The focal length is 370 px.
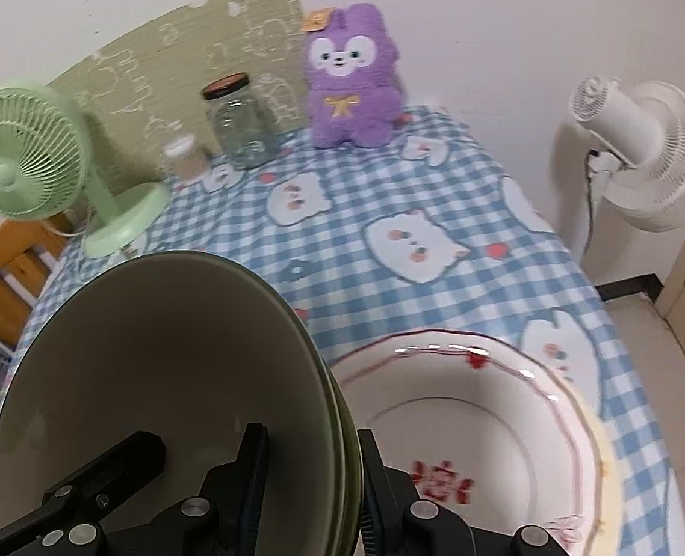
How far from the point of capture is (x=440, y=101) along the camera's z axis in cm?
58.8

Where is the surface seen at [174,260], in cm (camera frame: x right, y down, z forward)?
(-5.3, -0.7, 10.9)

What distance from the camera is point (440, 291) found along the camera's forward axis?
0.304 meters

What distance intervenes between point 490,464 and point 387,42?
501 millimetres

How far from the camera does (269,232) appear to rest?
1.329ft

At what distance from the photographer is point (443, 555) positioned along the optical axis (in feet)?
0.179

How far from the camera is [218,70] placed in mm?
500

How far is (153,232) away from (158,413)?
0.427m

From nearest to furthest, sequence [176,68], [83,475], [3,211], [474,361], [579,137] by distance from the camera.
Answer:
[83,475] → [474,361] → [3,211] → [176,68] → [579,137]

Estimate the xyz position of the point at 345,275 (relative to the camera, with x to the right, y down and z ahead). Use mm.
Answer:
(3, -2, 338)

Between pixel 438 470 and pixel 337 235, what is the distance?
0.256 m

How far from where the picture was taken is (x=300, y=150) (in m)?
0.542

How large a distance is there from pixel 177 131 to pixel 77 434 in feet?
1.885

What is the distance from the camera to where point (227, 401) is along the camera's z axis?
0.123 m

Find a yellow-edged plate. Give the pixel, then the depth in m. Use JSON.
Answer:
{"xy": [604, 461], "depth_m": 0.143}

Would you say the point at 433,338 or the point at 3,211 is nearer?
the point at 433,338

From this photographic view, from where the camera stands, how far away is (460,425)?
19.2cm

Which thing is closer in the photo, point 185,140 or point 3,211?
point 3,211
